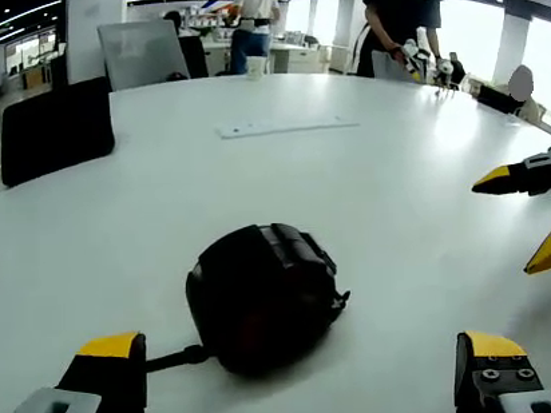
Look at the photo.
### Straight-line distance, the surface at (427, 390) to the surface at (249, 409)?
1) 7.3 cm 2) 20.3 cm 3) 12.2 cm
3) 12.2 cm

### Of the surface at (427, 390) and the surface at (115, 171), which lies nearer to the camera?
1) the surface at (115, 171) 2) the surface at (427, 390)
2) the surface at (427, 390)

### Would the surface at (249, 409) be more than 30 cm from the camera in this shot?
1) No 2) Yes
1) No

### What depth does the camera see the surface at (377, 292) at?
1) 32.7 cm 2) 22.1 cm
2) 22.1 cm

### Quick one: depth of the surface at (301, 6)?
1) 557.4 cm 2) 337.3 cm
1) 557.4 cm

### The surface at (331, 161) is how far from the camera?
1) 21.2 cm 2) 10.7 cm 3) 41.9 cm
3) 41.9 cm

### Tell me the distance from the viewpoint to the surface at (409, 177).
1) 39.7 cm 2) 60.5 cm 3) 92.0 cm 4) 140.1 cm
1) 39.7 cm

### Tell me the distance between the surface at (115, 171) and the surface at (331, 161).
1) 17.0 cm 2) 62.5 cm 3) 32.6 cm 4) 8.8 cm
3) 32.6 cm

